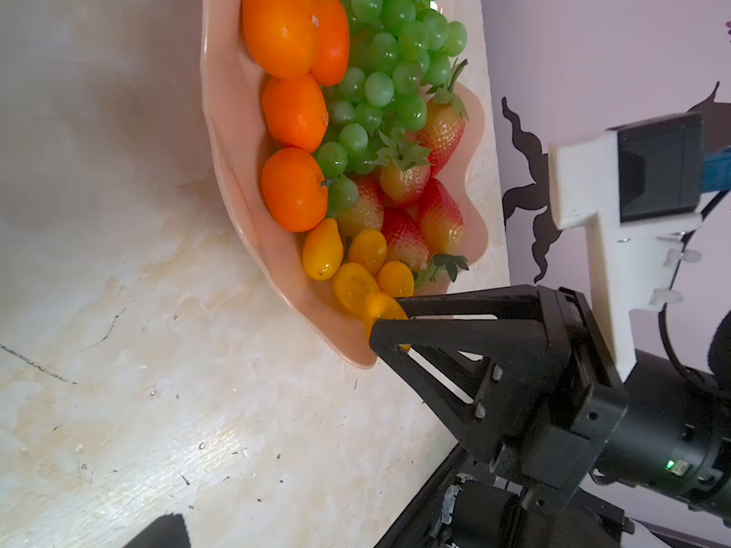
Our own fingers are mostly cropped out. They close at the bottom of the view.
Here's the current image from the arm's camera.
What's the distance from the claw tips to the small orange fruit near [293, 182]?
17.1 centimeters.

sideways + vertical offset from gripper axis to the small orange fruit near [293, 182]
Left 3.8 centimeters / up 5.5 centimeters.

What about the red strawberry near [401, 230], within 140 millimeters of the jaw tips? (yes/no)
No.

